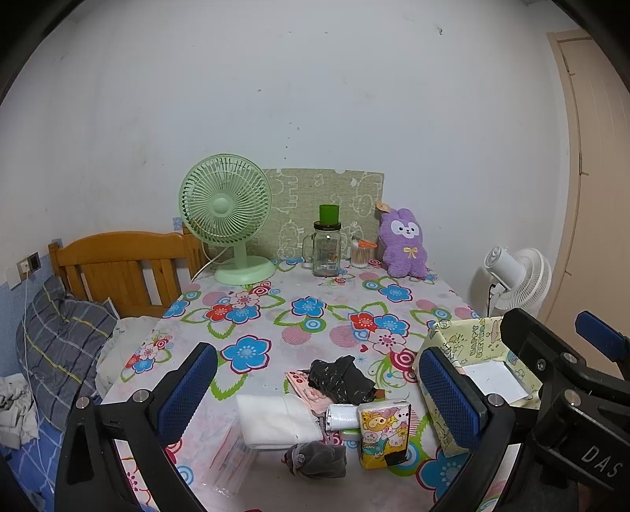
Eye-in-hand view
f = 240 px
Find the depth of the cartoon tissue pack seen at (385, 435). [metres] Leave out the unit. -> 0.197
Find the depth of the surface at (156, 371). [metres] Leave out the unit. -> 0.307
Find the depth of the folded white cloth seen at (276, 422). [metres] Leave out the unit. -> 0.220
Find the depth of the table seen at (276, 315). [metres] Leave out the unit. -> 0.479
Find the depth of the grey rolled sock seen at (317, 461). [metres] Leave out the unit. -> 0.173
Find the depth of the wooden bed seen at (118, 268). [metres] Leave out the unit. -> 0.702
